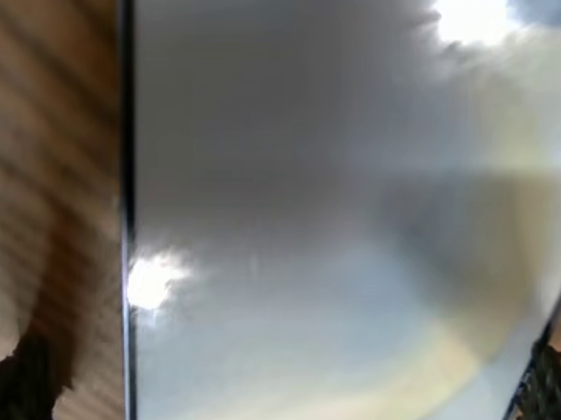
How far does the phone sit from the gripper fingertips? Use inches. Answer: 2.3 inches
